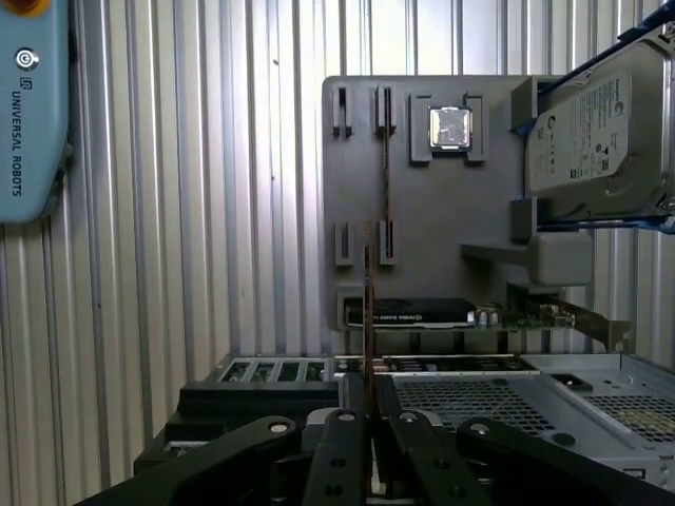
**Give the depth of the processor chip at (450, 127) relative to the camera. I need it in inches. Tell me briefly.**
Seen from the camera, the processor chip at (450, 127) lies at a depth of 13.4 in.

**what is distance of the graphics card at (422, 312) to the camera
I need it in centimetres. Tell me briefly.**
The graphics card at (422, 312) appears at a camera distance of 28.9 cm.

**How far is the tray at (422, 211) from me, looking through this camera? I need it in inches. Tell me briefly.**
In this image, the depth of the tray at (422, 211) is roughly 14.0 in.

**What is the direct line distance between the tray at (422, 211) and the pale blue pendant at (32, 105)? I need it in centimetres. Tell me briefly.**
The distance from the tray at (422, 211) to the pale blue pendant at (32, 105) is 31.7 cm.

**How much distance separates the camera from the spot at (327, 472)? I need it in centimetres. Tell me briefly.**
The z-distance from the camera to the spot at (327, 472) is 8.5 cm.

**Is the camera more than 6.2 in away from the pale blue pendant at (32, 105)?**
Yes.

